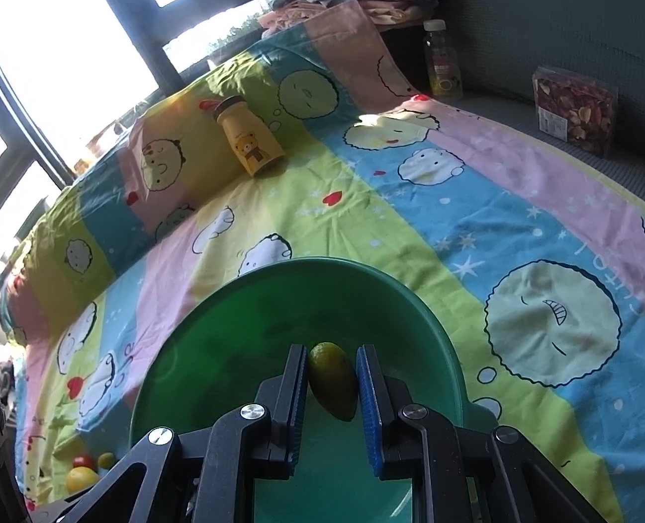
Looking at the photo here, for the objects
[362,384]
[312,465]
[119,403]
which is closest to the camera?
[362,384]

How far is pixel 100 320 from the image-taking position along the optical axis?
0.432 meters

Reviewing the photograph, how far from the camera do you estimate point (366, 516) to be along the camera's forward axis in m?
0.137

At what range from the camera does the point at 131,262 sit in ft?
1.720

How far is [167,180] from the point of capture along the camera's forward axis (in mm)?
495

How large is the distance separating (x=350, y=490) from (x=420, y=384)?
0.084m

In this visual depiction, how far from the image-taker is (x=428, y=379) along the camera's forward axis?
0.512 feet

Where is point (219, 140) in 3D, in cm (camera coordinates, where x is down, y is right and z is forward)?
(-21.7, -18.4, 49.6)

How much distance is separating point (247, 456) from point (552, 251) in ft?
0.900

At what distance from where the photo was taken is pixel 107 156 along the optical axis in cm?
50.5

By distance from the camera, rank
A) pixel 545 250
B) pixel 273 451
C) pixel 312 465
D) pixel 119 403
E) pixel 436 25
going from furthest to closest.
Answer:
pixel 436 25 > pixel 119 403 > pixel 545 250 > pixel 312 465 > pixel 273 451

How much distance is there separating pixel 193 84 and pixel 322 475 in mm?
642

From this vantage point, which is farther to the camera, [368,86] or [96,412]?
[368,86]

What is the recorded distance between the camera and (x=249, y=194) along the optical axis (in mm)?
451

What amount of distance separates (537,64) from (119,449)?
2.547ft

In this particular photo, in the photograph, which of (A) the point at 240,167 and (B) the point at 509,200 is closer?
(B) the point at 509,200

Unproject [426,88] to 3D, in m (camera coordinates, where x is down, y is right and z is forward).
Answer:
(-0.353, 0.207, 0.523)

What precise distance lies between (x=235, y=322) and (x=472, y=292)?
0.187m

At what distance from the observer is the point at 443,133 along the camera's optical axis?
1.312ft

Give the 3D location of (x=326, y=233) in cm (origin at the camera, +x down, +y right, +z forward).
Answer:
(-3.0, 0.5, 32.7)

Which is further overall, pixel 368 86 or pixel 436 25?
pixel 368 86

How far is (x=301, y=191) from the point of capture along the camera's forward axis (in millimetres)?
400

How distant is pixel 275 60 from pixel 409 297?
546mm
